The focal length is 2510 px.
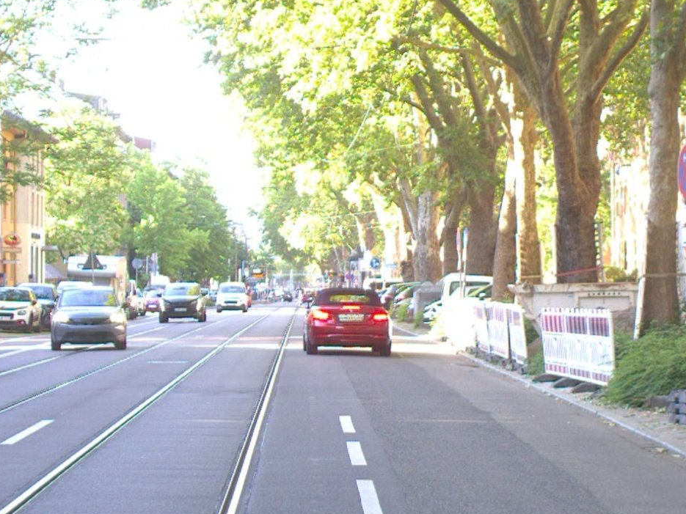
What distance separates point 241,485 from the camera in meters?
18.2

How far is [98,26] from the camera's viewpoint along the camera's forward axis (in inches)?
3110

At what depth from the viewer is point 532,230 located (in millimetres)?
74382

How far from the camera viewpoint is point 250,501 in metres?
16.8

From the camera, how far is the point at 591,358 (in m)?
36.7

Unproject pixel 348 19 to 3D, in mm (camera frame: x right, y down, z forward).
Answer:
(129, -5671, 60488)

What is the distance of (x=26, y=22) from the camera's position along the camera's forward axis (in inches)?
2983

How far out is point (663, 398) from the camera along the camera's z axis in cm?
2935

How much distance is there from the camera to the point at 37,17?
7626 cm

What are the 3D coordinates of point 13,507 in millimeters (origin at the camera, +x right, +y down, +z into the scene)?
(-2164, 1640, 16494)

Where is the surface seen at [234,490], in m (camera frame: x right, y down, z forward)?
(-0.77, 1.64, 17.75)

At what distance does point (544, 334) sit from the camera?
42.5 m
